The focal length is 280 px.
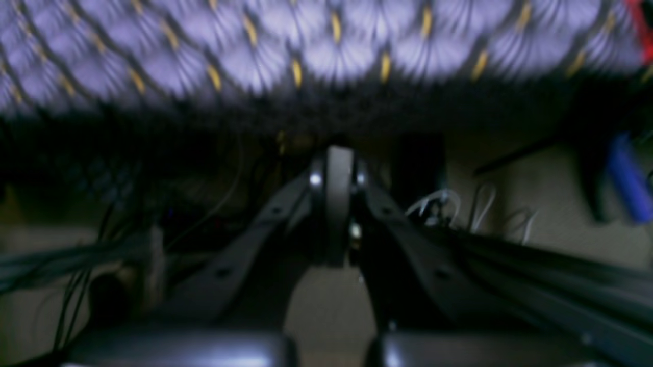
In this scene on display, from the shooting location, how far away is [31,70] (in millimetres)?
139

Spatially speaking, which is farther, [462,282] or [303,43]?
[303,43]

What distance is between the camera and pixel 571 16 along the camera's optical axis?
0.389 ft

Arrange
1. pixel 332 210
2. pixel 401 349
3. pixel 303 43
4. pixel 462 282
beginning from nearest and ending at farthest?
pixel 401 349 < pixel 462 282 < pixel 332 210 < pixel 303 43

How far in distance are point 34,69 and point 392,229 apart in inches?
7.67

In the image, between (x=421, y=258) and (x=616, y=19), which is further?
(x=616, y=19)

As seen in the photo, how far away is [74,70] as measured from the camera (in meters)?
0.137

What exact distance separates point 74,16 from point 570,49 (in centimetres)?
24.0

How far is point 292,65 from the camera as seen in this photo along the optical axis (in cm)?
12.8

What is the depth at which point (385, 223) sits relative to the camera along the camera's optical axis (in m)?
0.081

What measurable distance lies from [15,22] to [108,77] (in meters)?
0.066

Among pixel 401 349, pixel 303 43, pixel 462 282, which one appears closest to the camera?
pixel 401 349

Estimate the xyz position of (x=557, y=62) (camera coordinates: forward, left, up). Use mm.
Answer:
(124, -102, 56)

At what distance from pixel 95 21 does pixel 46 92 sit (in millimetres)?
44

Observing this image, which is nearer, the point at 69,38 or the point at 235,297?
the point at 235,297

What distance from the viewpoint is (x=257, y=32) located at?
12.8 cm

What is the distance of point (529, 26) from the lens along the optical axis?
12.1cm

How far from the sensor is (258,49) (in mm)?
128

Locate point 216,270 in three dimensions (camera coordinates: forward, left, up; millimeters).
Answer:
(63, 26, -19)

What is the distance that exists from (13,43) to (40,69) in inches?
0.91

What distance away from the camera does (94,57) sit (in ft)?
0.445

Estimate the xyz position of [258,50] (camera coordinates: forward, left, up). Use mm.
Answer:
(128, 34, 63)

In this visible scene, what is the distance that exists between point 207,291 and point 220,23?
4.89 inches
